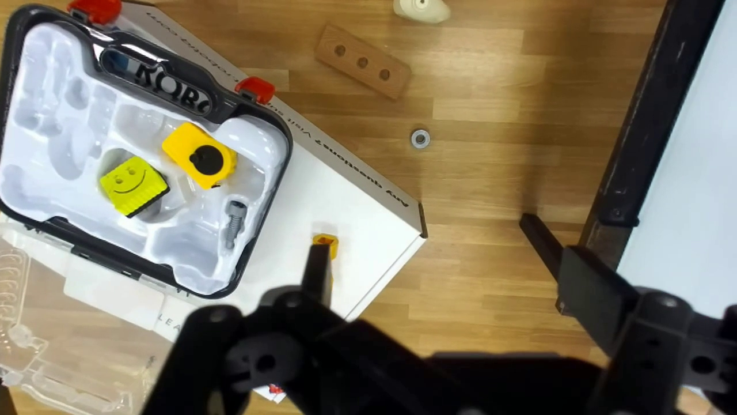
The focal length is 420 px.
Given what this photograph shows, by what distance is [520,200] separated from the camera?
0.568m

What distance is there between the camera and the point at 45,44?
0.396 m

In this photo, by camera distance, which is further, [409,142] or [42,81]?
[409,142]

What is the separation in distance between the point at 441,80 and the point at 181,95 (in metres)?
0.299

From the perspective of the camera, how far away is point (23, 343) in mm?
571

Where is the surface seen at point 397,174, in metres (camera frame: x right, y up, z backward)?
(0.038, 0.047, -0.568)

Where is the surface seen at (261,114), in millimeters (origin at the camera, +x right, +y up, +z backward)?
(-105, 92, -412)

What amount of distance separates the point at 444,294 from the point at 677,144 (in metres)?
0.377

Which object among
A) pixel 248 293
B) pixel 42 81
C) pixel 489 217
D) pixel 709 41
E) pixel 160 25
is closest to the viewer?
pixel 709 41

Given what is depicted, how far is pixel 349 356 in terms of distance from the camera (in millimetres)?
87

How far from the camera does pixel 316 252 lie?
5.69 inches

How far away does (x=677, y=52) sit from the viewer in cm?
30.4

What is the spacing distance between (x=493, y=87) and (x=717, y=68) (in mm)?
243

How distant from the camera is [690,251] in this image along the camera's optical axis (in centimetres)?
35.6

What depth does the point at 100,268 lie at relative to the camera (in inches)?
19.93

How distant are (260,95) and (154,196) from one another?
0.149 meters

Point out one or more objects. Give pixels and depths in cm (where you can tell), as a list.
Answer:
- grey ring [420, 139]
- grey screw [234, 223]: 42.8 cm

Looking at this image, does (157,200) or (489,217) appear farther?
(489,217)
